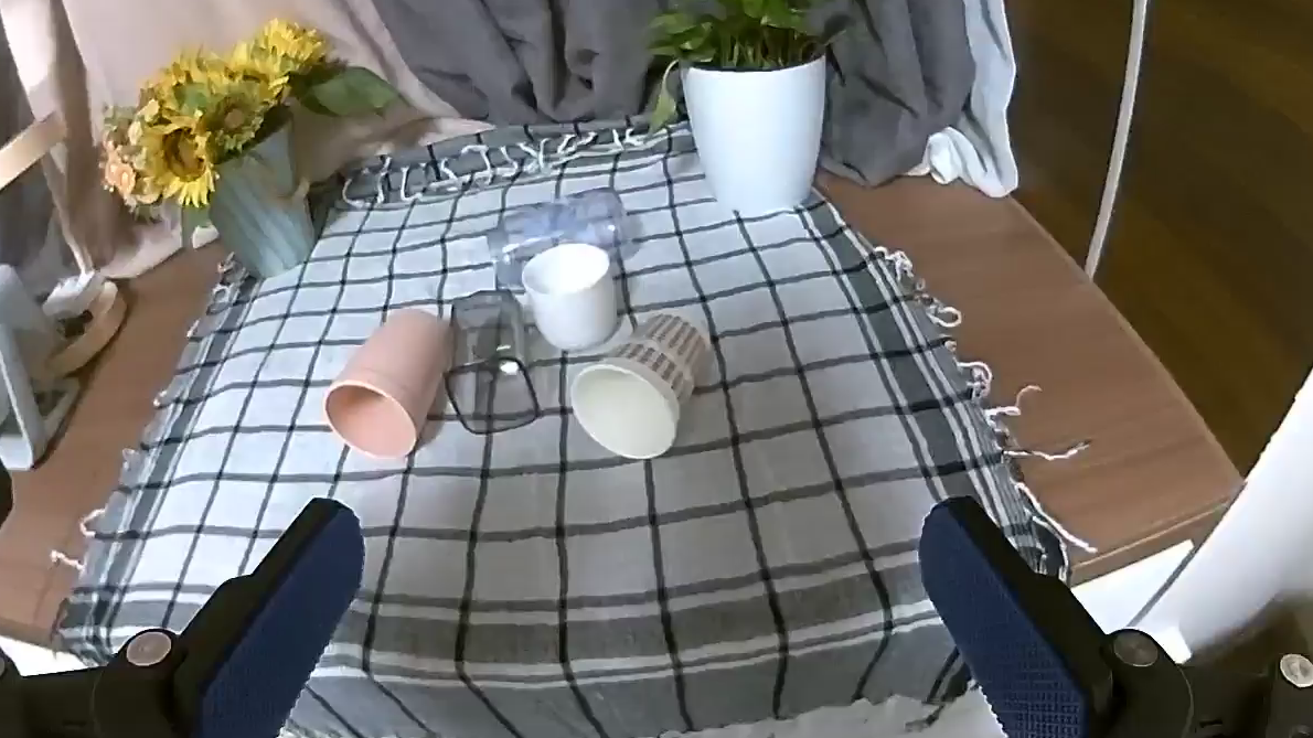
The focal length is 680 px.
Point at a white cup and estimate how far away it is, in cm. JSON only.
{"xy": [572, 289], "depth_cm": 51.6}
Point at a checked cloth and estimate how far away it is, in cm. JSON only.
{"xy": [547, 592], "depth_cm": 36.9}
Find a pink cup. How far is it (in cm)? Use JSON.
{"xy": [382, 398], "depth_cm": 46.8}
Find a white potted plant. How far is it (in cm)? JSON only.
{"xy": [743, 35], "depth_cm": 58.6}
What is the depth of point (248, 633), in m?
0.068
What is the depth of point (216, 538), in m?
0.418
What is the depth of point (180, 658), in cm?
6.0
